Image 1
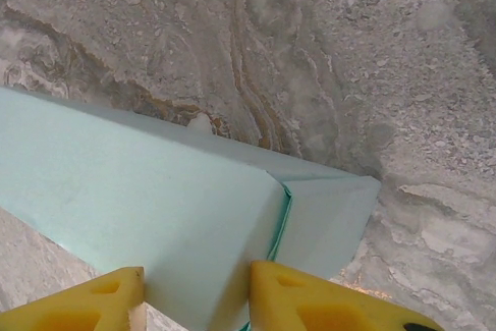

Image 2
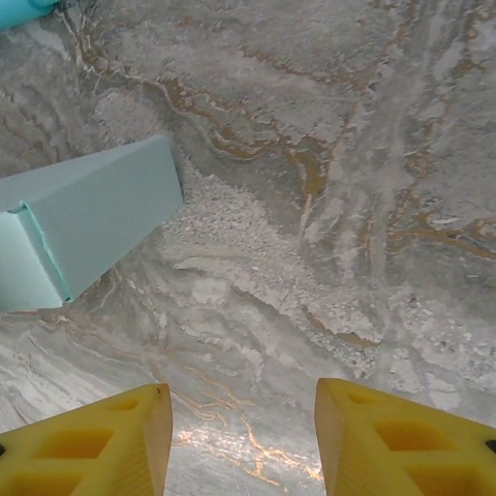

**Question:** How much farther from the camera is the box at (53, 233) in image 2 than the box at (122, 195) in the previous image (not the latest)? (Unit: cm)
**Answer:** 3.8 cm

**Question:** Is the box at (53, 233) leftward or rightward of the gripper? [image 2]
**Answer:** left

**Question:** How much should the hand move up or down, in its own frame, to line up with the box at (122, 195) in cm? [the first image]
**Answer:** up 0.9 cm

